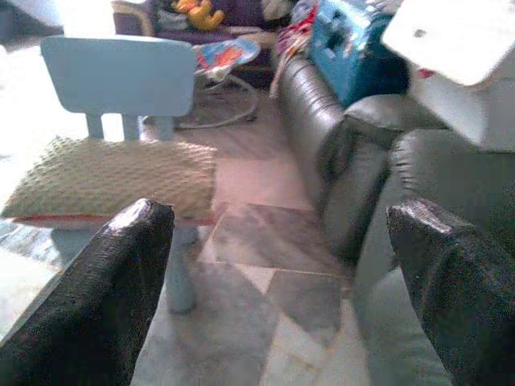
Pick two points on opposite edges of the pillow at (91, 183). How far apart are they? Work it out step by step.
Real span ~ 42.6 cm
Edge pixels: (20, 182), (213, 187)
Span in the image = sqrt((213 - 20)**2 + (187 - 182)**2) = 193 px
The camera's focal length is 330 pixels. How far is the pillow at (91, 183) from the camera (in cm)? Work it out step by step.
Depth = focal length * real span / span in the image = 330 * 42.6 / 193 = 72.8 cm
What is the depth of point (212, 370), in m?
0.84
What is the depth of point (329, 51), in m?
1.18
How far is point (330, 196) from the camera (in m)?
1.09
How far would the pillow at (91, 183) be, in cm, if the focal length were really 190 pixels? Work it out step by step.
Depth = focal length * real span / span in the image = 190 * 42.6 / 193 = 41.9 cm
